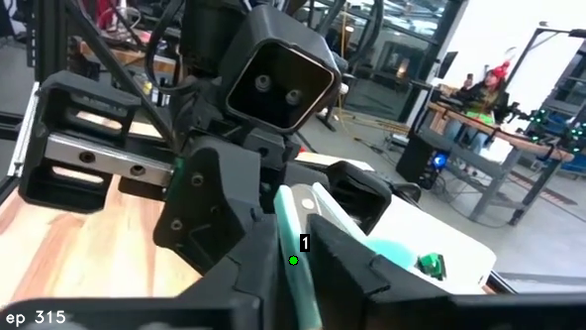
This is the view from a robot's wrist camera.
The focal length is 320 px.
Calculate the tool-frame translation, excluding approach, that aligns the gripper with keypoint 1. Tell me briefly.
Jog 0.3 centimeters to the left and 0.3 centimeters down.
